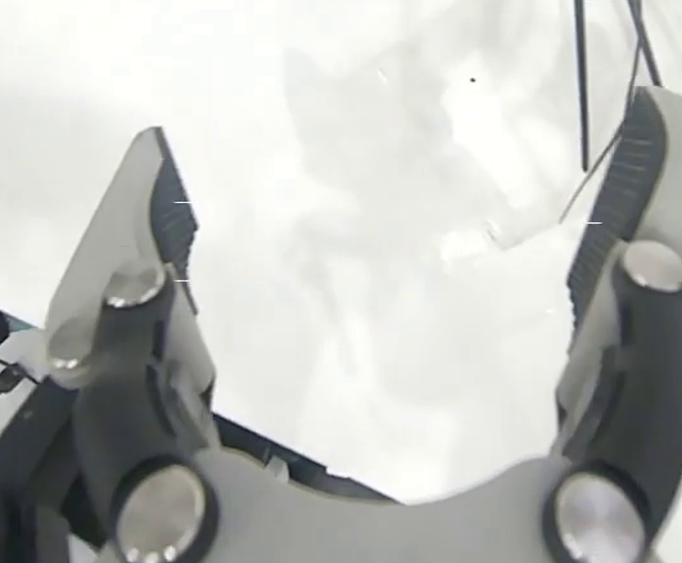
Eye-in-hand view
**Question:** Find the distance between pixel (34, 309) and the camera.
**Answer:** 306 mm

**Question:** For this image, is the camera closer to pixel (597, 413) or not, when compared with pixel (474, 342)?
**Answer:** Yes

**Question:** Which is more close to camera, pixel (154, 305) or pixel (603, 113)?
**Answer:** Pixel (154, 305)

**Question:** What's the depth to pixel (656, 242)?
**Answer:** 83 mm

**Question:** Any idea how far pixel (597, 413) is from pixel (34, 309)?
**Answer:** 292 mm

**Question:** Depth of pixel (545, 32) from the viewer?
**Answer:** 159 mm

